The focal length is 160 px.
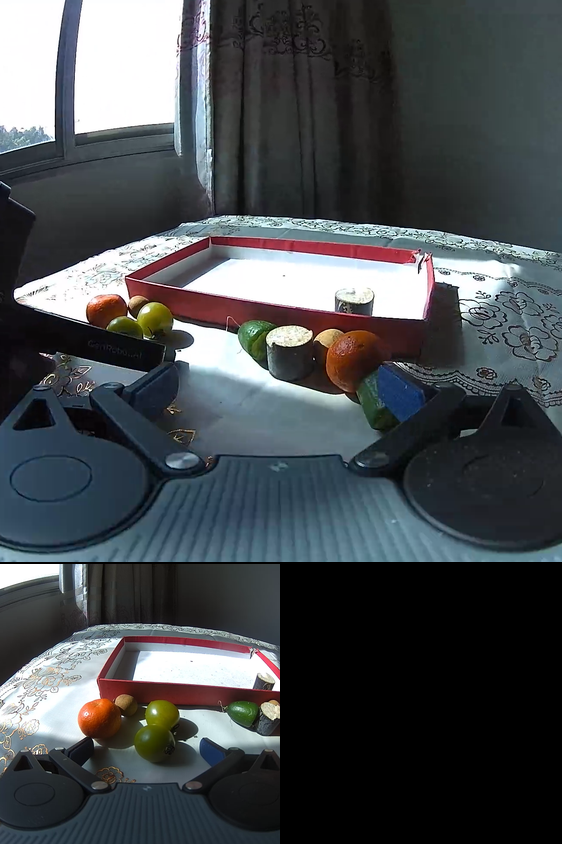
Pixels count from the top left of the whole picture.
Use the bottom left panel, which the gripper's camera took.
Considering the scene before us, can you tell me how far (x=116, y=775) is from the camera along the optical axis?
4.95 inches

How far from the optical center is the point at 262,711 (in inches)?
5.67

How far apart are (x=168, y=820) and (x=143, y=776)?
86 millimetres

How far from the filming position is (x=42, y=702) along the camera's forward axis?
0.684 feet

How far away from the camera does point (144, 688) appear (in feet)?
0.601

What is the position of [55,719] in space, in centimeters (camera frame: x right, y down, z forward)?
(-10.6, 2.0, 18.0)

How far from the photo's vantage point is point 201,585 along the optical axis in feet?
3.032

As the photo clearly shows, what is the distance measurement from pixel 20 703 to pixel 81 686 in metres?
0.111

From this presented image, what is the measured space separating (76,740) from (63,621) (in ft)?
2.317

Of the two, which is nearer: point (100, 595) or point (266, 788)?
point (266, 788)

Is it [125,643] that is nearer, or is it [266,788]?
[266,788]

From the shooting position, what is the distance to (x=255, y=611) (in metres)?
0.823

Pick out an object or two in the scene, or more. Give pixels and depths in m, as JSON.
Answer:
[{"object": "red tray", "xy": [194, 694], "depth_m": 0.181}, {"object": "small brown fruit", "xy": [126, 705], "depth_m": 0.173}, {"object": "flowered cloth", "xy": [32, 684], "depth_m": 0.250}, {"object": "green fruit", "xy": [242, 710], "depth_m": 0.156}]

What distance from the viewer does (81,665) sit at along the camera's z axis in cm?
29.7

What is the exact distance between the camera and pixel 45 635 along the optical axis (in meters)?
0.629

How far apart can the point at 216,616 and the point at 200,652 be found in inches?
39.58

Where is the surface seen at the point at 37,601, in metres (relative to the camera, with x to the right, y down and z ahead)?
(-0.490, -0.477, 0.519)
